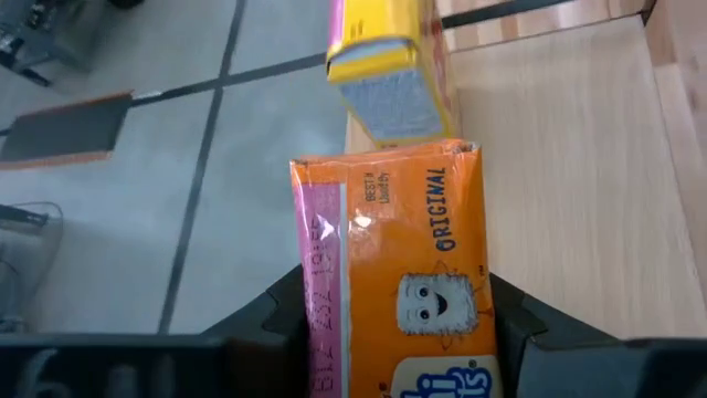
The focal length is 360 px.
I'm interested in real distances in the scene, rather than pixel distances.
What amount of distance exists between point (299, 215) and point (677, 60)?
438 millimetres

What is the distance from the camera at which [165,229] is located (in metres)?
1.833

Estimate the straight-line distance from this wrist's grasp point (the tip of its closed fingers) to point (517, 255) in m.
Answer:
0.125

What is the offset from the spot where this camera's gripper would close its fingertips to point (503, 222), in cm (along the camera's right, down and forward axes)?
(7.7, -0.7, 10.2)

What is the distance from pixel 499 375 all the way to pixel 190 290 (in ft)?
5.863

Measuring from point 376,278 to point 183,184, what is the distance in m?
2.048

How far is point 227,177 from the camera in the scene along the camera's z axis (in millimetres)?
1777

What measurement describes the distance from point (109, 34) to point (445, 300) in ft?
12.237

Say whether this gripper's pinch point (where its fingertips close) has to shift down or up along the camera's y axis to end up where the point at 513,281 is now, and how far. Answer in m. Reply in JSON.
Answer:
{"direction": "down", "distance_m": 0.025}

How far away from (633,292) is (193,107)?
2275 millimetres

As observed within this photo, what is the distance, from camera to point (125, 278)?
1.832 m

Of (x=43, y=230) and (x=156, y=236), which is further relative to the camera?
(x=43, y=230)

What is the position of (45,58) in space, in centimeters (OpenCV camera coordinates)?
(-247.1, -114.8, 282.3)

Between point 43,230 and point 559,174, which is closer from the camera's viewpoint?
point 559,174

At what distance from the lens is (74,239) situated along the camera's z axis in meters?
2.122

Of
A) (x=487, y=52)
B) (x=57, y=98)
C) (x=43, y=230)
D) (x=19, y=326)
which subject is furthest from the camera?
(x=57, y=98)

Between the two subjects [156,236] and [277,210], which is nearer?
[277,210]

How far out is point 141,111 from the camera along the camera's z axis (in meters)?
2.304

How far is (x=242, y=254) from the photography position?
1.576 m

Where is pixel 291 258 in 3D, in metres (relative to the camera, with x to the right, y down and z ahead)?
(-0.265, 0.229, 1.468)

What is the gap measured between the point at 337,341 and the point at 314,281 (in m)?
0.012

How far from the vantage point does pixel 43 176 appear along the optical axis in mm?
2532

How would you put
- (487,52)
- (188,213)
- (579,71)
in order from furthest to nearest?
1. (188,213)
2. (487,52)
3. (579,71)

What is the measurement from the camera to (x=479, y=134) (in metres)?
0.235

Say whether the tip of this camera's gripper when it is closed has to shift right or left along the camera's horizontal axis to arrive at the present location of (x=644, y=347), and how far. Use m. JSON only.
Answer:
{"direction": "right", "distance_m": 0.020}

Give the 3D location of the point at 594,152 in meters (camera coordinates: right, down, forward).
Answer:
(0.138, -0.029, 0.205)

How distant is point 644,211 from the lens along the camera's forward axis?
18.6cm
